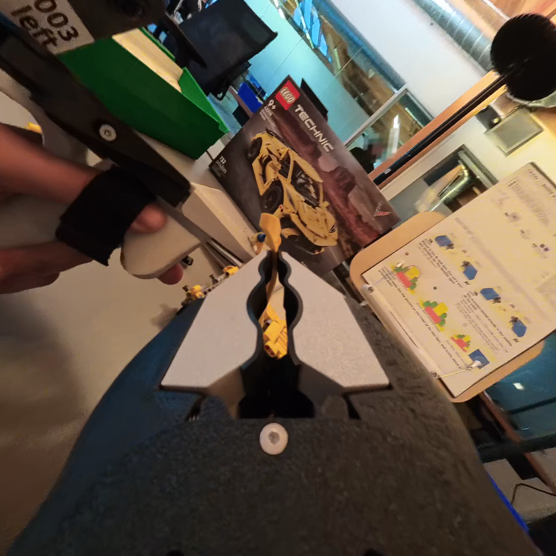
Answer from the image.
Which is nearer to us in this shot, the spot at 168,314 or the spot at 176,275?
Answer: The spot at 176,275 is the nearer one.
Depth-wise, how much farther is the spot at 534,403 than the spot at 481,100?
Answer: Close to 1883 mm.
Estimate the depth separation of the spot at 289,109 relative to the spot at 45,64.
Answer: 410 mm farther.
At what distance from the camera does the spot at 213,309 appear?
Answer: Roughly 90 mm.
Roughly how far is the spot at 213,309 from the spot at 481,100 in the actual scene?
Answer: It's about 1853 mm.
Distance, the spot at 534,403 to the spot at 45,64?
Answer: ~4961 mm
